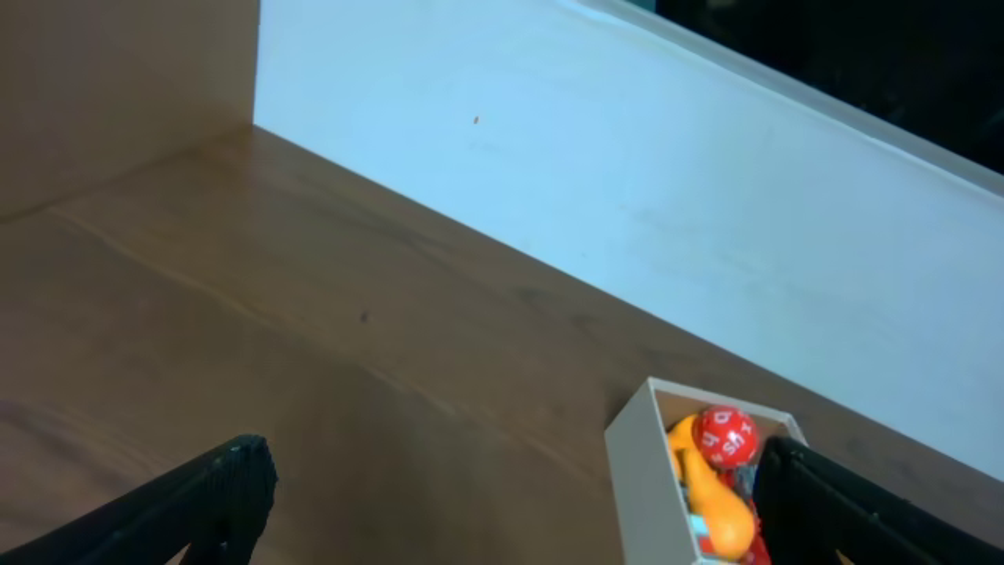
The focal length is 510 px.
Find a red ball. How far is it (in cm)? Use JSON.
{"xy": [727, 438], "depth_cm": 51.2}
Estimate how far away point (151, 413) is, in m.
0.43
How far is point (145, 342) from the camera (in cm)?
48.1
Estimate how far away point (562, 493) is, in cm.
51.1
